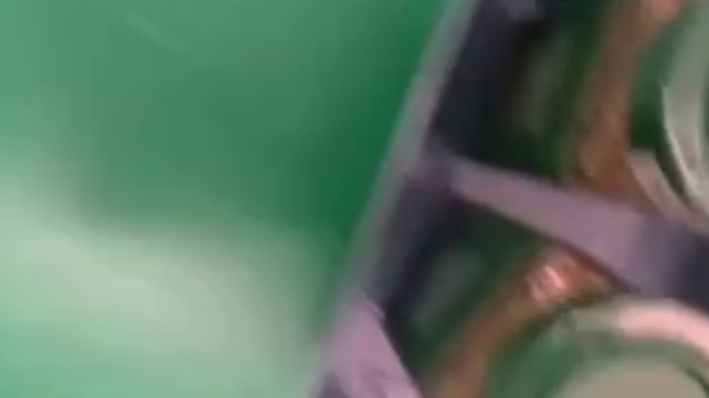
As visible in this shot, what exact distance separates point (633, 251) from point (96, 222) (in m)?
0.152

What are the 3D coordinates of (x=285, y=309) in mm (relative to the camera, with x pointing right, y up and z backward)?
(-21, -33, -254)

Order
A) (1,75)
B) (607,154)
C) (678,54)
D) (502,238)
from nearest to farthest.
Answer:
(678,54) → (607,154) → (502,238) → (1,75)

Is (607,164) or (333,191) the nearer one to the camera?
(607,164)

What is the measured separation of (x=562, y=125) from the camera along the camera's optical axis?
7.25 inches

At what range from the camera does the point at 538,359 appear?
5.98 inches

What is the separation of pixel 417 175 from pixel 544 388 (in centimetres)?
6.2

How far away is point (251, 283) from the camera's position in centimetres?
25.2

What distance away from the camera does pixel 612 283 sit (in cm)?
16.5

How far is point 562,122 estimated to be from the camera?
0.185 meters

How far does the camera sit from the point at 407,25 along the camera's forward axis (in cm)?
25.0

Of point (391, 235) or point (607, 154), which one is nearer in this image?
point (607, 154)

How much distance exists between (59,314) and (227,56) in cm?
9.1

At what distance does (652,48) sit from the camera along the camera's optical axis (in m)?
0.157

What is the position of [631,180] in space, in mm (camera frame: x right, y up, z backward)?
(47, 3, -162)

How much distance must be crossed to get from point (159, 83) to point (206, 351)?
80mm

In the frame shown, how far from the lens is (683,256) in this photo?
0.256 m
